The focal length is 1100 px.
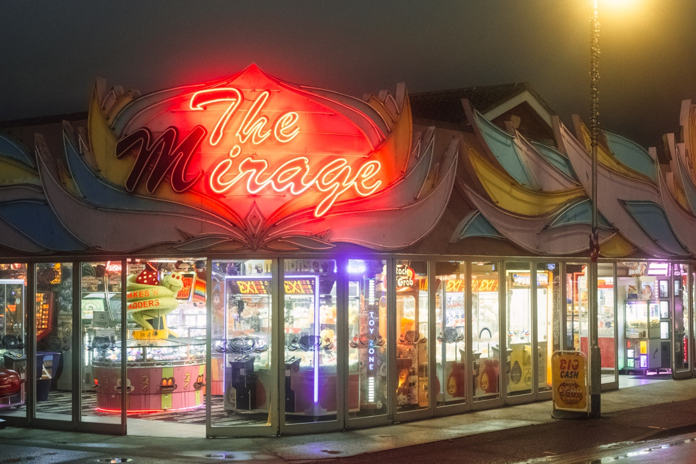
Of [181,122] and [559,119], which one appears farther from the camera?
[559,119]

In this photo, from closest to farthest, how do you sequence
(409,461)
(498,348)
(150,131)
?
1. (409,461)
2. (150,131)
3. (498,348)

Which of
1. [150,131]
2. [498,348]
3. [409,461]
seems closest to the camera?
[409,461]

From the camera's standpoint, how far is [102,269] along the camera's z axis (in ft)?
64.4

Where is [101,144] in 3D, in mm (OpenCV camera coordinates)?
(-3861, -1382, 18148)

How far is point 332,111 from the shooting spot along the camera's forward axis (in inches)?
706

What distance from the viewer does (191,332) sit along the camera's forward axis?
67.3 feet

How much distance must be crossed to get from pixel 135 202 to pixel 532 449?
734 cm

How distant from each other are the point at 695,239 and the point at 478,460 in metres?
13.7

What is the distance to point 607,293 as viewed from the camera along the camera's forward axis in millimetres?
25731

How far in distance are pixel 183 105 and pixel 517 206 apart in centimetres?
699

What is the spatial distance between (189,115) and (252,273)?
9.78ft

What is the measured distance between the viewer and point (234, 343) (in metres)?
18.9

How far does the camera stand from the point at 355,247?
18202 mm

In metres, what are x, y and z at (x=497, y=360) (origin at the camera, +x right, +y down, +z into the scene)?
(2.89, 2.50, 21.13)

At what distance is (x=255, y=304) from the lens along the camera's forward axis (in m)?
19.0

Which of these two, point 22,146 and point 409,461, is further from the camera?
point 22,146

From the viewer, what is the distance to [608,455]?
51.2 feet

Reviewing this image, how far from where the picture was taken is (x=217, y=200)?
690 inches

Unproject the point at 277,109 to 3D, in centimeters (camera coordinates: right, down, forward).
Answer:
(-107, -190, 1741)

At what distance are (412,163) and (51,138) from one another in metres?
6.10

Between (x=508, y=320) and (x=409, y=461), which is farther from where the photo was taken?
(x=508, y=320)

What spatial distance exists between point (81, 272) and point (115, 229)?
136 cm
